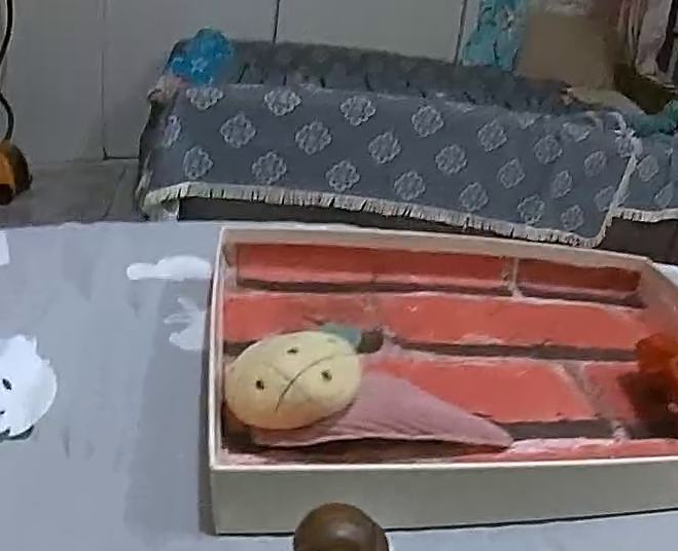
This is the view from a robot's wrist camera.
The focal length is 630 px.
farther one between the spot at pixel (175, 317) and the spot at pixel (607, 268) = the spot at pixel (607, 268)
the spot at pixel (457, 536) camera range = 0.23 m
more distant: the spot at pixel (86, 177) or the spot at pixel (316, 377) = the spot at pixel (86, 177)
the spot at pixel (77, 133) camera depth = 3.25 m
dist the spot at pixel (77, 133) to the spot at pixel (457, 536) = 3.48 m
